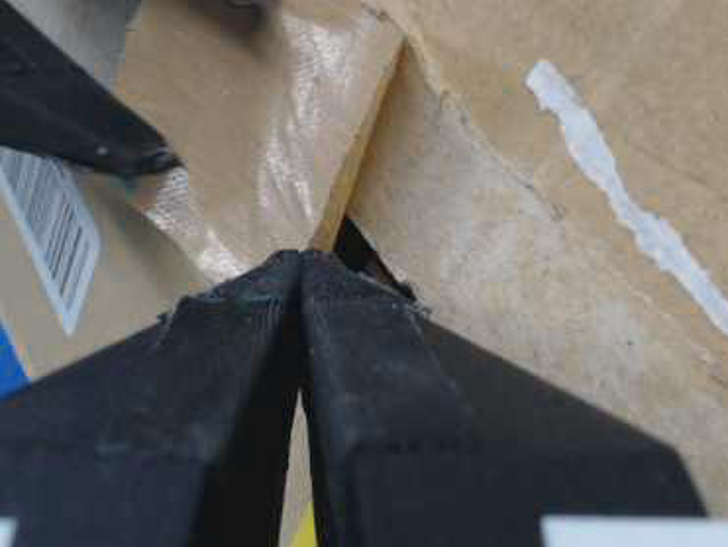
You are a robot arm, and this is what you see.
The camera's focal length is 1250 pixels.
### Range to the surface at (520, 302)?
5.9 inches

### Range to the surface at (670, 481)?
2.9 inches

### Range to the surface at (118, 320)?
9.0 inches

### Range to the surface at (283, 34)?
7.2 inches

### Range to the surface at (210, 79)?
7.6 inches

